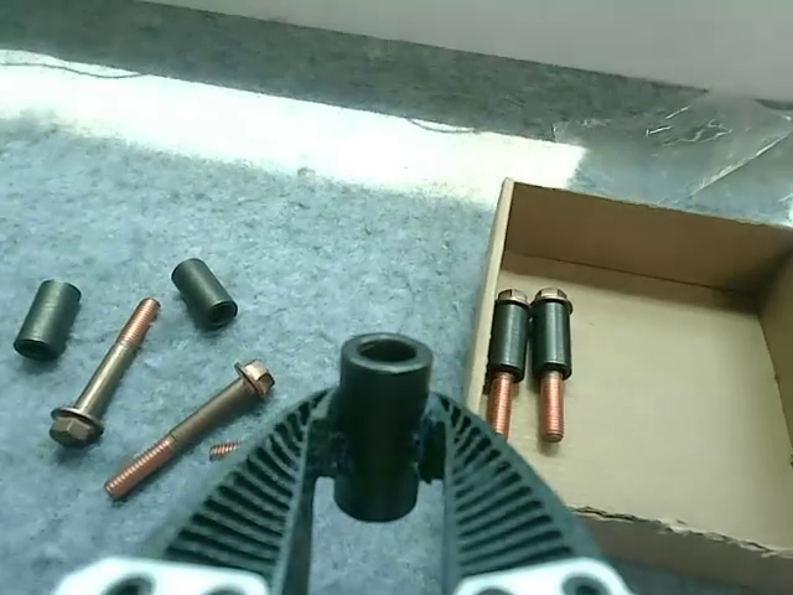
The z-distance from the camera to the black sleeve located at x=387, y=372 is 0.11 m.
